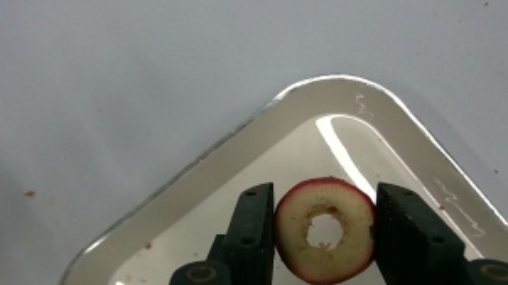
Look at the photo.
the shallow white rectangular tray located at (336, 129) is the destination; in depth from the camera, the round red-skinned fruit slice goes farther
For horizontal centring in the image, the shallow white rectangular tray located at (336, 129) has to move to the left.
Along the image's vertical axis, the shallow white rectangular tray located at (336, 129) is displaced from the round red-skinned fruit slice in this direction: up.
